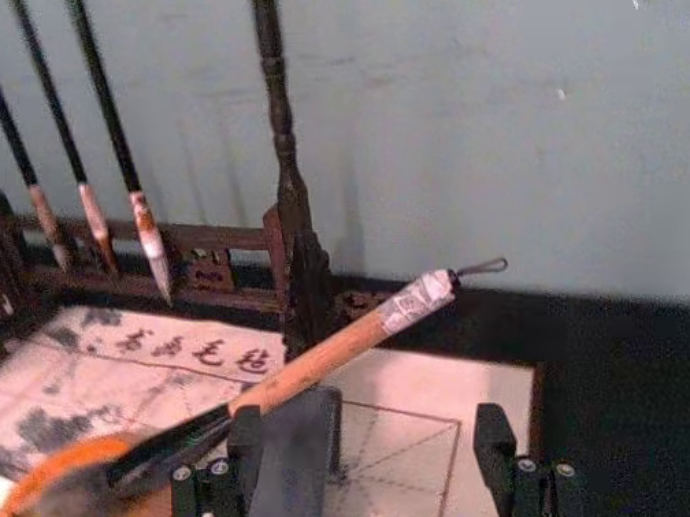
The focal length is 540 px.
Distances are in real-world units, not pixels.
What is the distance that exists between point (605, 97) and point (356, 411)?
25.5 cm

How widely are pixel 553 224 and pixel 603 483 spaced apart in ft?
0.614

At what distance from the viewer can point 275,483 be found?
8.93 inches

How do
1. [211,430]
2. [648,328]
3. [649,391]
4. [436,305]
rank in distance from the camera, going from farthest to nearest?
[648,328] → [649,391] → [211,430] → [436,305]

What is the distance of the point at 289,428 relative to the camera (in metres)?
0.249

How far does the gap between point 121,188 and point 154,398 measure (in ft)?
0.793

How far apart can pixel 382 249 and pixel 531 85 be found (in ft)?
0.582

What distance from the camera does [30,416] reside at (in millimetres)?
365

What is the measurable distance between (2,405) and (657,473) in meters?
0.417

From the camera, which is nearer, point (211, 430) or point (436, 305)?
point (436, 305)

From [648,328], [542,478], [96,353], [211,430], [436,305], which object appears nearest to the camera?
[542,478]

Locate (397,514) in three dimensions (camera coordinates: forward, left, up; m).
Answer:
(0.275, -0.027, -0.131)

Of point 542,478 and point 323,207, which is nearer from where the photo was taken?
point 542,478

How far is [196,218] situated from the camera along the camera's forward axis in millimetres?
510

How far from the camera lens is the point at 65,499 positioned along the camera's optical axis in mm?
255

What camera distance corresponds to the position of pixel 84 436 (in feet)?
1.124

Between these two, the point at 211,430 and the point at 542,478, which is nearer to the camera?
the point at 542,478

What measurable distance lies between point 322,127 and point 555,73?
0.171 meters

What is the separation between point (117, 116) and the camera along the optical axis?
1.003 ft

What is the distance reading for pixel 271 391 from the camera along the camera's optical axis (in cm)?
23.7

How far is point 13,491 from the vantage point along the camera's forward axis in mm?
290

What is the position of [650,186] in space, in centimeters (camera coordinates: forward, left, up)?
(36.3, -20.8, 4.9)

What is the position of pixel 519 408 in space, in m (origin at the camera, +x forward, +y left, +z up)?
(0.323, -0.104, -0.090)
